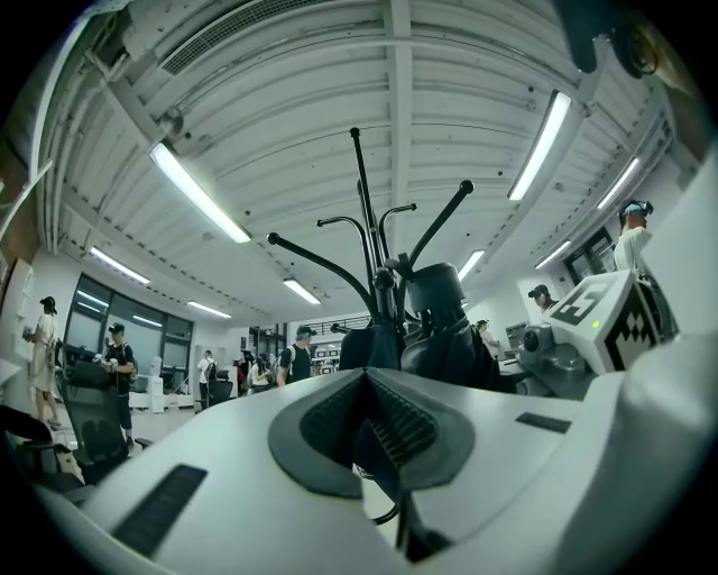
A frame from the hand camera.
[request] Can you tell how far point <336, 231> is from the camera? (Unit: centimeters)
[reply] It's roughly 217.5 centimeters from the lens.
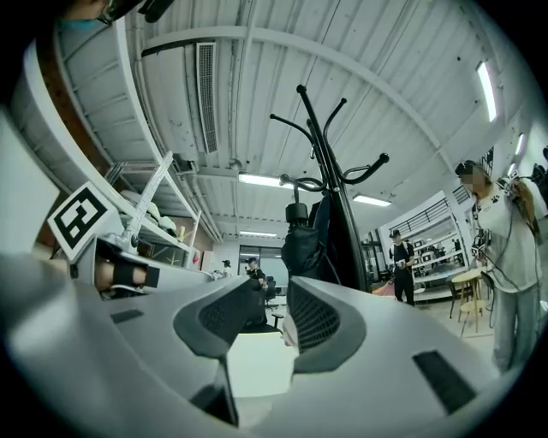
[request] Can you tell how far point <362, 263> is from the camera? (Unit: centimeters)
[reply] It's roughly 20.4 centimeters from the lens.
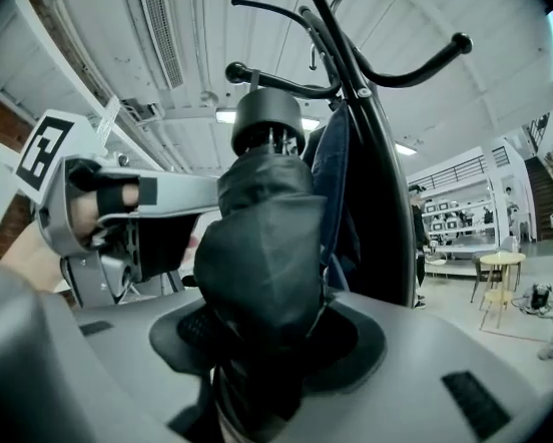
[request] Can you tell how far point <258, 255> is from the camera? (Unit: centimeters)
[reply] It's roughly 6.6 centimeters from the lens.
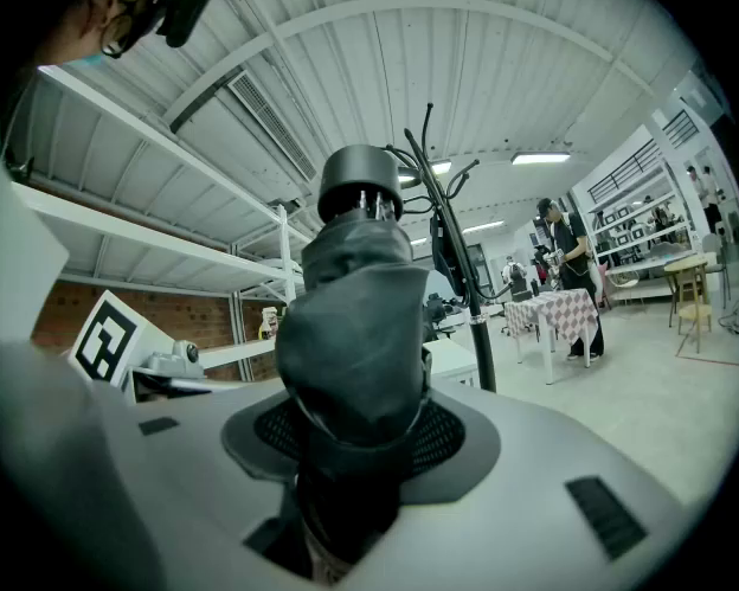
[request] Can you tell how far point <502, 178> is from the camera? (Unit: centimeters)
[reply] It's roughly 246.9 centimeters from the lens.
